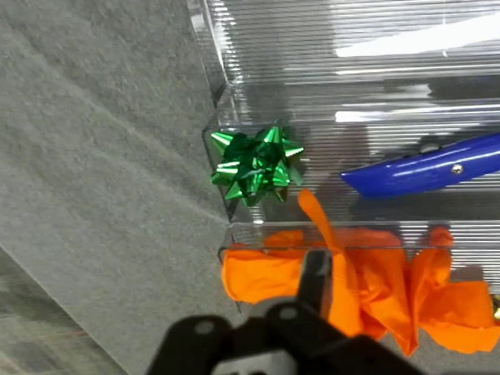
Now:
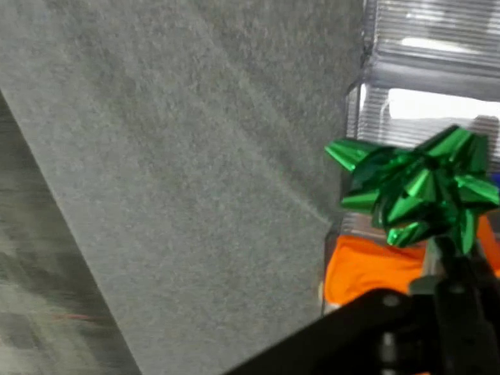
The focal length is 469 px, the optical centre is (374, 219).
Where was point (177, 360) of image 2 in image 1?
hidden
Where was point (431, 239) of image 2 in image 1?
moved
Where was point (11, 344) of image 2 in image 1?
[30, 369]
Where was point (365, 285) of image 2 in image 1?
[255, 282]
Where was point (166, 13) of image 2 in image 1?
[46, 85]
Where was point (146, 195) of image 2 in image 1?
[84, 235]
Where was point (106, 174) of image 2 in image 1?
[44, 225]
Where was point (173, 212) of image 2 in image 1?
[111, 244]
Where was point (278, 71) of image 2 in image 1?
[157, 115]
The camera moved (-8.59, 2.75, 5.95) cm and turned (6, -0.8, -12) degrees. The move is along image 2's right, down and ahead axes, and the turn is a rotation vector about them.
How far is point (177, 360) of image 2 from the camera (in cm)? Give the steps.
In image 1: hidden, so can't triangulate
Depth by eye ≈ 53.9 cm
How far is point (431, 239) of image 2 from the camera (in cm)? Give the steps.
In image 1: it moved, so can't triangulate
Depth by eye ≈ 16.2 cm
